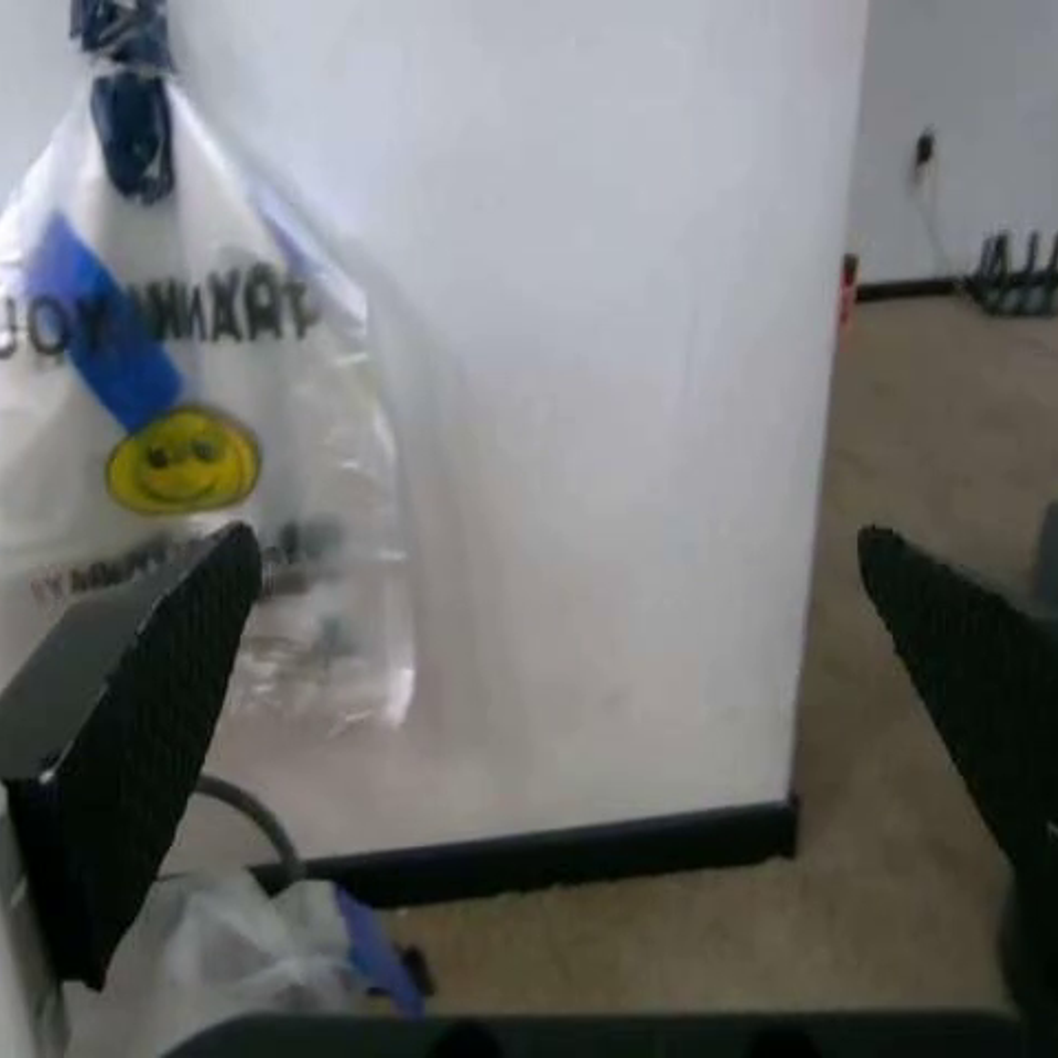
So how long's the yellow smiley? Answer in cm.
Around 10.2 cm, longest side.
